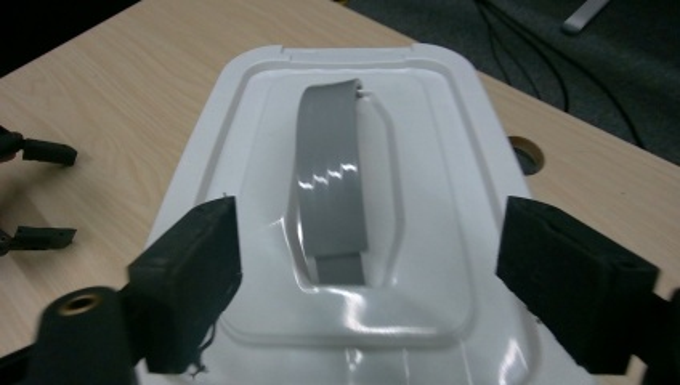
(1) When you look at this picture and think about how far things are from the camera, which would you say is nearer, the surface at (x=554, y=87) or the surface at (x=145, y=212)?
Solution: The surface at (x=145, y=212) is the nearer one.
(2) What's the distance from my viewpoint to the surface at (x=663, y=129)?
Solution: Somewhere near 113.6 centimeters.
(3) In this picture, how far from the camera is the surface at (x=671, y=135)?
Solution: I'd say 112.3 centimeters.
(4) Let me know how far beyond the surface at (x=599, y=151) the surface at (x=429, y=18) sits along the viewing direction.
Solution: By about 110.3 centimeters.
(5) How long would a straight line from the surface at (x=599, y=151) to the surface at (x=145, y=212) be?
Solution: It's about 45.7 centimeters.
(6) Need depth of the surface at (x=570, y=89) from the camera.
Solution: It's about 123.8 centimeters away.
